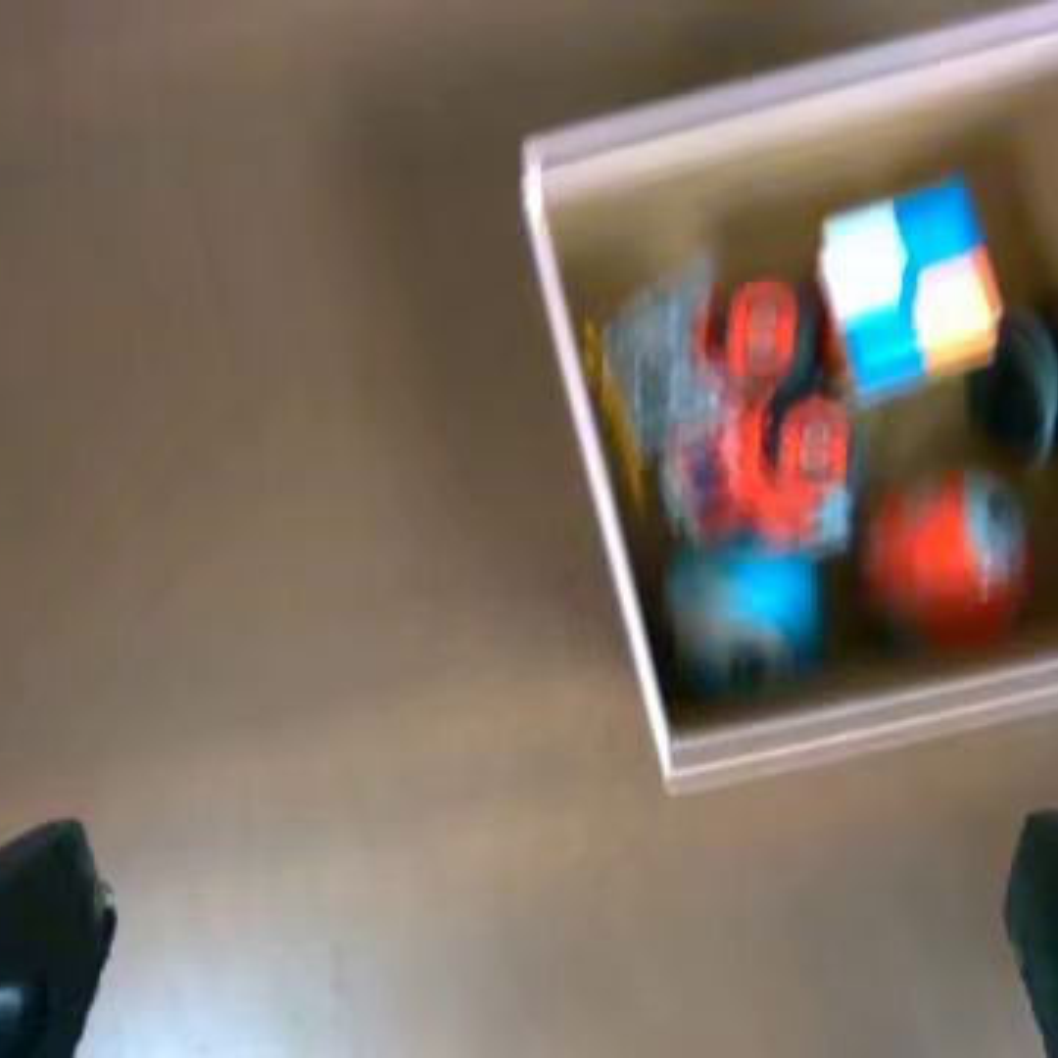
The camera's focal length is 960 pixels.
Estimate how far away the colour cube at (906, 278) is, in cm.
33.7
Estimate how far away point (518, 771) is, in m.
0.394
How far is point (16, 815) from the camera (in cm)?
40.8
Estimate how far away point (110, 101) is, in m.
0.399
